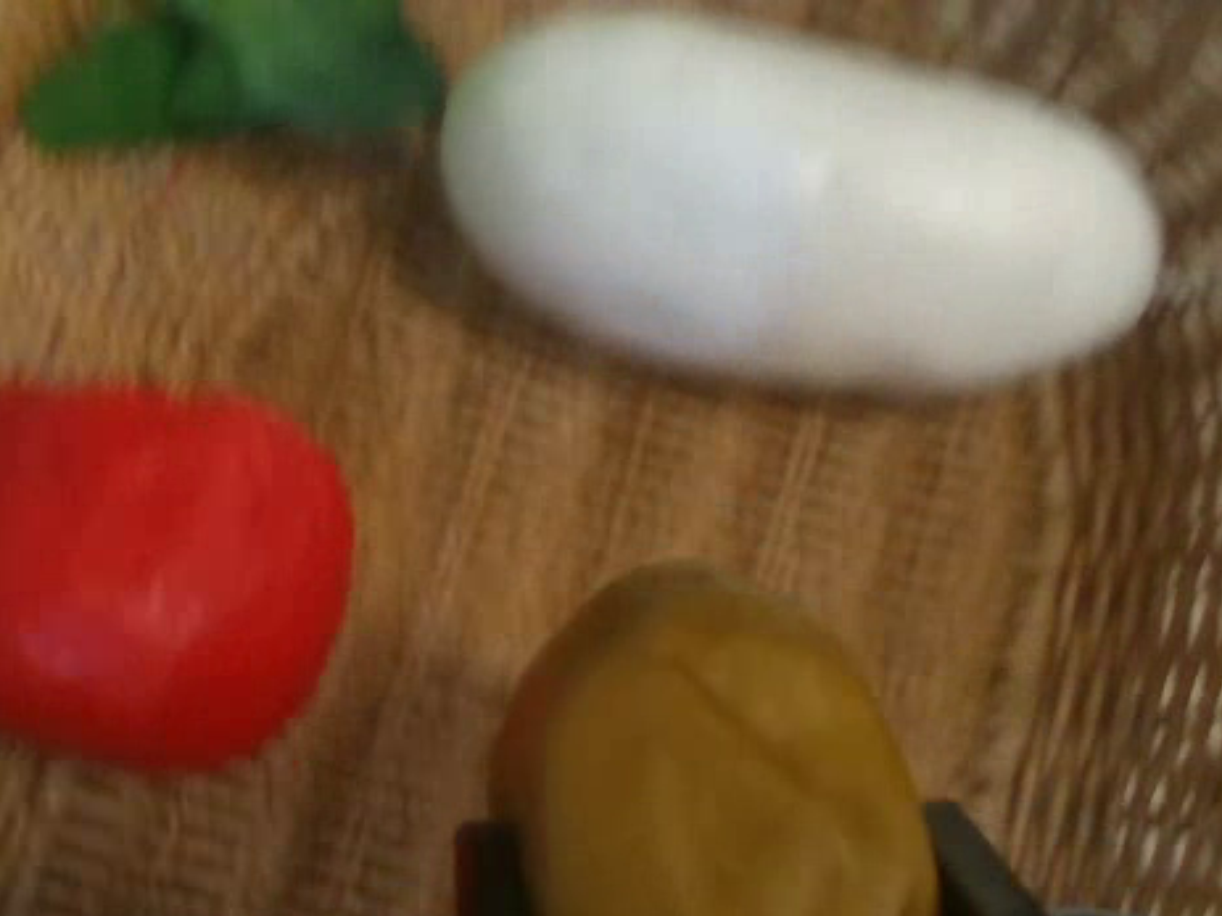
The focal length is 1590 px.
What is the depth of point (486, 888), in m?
0.165
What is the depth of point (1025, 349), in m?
0.283
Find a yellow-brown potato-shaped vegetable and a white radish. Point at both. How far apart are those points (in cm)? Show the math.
Yellow-brown potato-shaped vegetable: pixel (716, 848), depth ≈ 15.8 cm
White radish: pixel (801, 199), depth ≈ 26.9 cm
Gap across the image ≈ 10.0 cm
Depth gap = 26.9 − 15.8 = 11.1 cm
Distance = √(gap across the image² + depth gap²) = √(10.0² + 11.1²) = 14.9 cm
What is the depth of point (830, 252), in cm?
27.2
